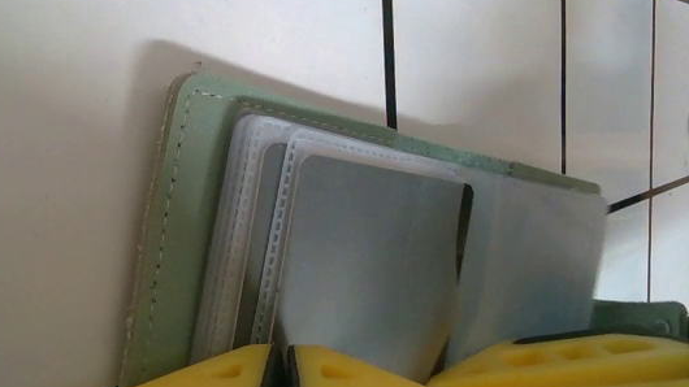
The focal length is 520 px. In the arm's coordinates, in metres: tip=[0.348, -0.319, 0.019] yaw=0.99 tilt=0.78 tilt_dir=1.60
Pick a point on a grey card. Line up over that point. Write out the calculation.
Grey card: at (368, 272)
Going straight down, the gripper lands at: (237, 347)
Offset right in the picture ~ 0.021 m
Offset up in the picture ~ 0.015 m
Picture right, in the arm's axes = (cos(yaw), sin(yaw)) = (cos(0.99), sin(0.99)) = (0.549, 0.836)
Picture up, in the arm's axes = (-sin(yaw), cos(yaw)) = (-0.836, 0.549)
Move = offset right * picture right + offset up * picture up = 0.021 * (0.549, 0.836) + 0.015 * (-0.836, 0.549) = (-0.001, 0.026) m
New position = tip + move = (0.348, -0.319) + (-0.001, 0.026) = (0.347, -0.293) m
Length of the move = sqrt((-0.001)**2 + 0.026**2) = 0.026 m
Lined up before moving (within 0.02 m)? 0.026 >= 0.02, so no
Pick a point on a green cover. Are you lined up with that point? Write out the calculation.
Green cover: at (206, 103)
Going straight down, the gripper lands at: (237, 347)
Offset right in the picture ~ -0.012 m
Offset up in the picture ~ 0.047 m
Picture right, in the arm's axes = (cos(yaw), sin(yaw)) = (cos(0.99), sin(0.99)) = (0.549, 0.836)
Picture up, in the arm's axes = (-sin(yaw), cos(yaw)) = (-0.836, 0.549)
Move = offset right * picture right + offset up * picture up = -0.012 * (0.549, 0.836) + 0.047 * (-0.836, 0.549) = (-0.046, 0.016) m
New position = tip + move = (0.348, -0.319) + (-0.046, 0.016) = (0.302, -0.303) m
Length of the move = sqrt((-0.046)**2 + 0.016**2) = 0.049 m
Lined up (within 0.02 m)? 0.049 >= 0.02, so no
